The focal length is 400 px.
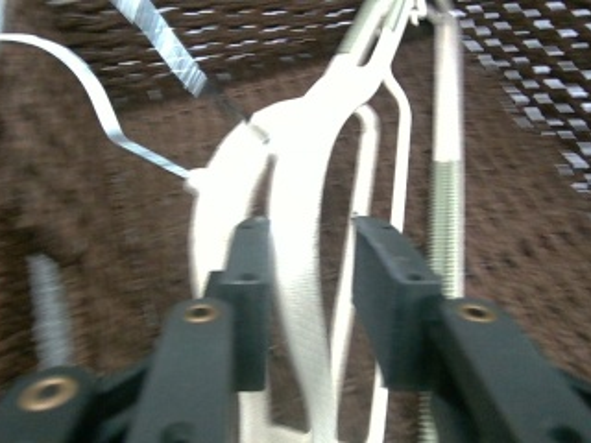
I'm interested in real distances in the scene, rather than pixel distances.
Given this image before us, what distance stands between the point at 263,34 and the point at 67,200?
0.159 meters

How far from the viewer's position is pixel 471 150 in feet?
0.812

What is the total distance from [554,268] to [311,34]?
203 mm

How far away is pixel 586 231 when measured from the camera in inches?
8.74

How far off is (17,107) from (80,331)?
0.290ft

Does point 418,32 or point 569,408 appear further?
point 418,32

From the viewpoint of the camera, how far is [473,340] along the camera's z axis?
0.209 feet

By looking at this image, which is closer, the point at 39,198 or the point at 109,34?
the point at 39,198

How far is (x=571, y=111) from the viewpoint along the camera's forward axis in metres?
0.224

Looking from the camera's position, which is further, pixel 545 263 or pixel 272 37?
pixel 272 37

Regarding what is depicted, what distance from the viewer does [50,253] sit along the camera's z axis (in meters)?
0.137

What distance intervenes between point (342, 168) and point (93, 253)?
0.473ft

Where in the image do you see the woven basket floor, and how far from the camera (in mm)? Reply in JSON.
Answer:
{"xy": [553, 144], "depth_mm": 241}

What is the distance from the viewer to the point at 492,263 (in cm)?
21.4

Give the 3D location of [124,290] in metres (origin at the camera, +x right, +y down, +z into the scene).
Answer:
(-0.088, 0.036, 0.202)

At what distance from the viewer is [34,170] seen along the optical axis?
5.76 inches

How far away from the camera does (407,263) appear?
3.35 inches

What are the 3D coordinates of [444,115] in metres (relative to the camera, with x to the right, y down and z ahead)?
(0.092, -0.066, 0.252)
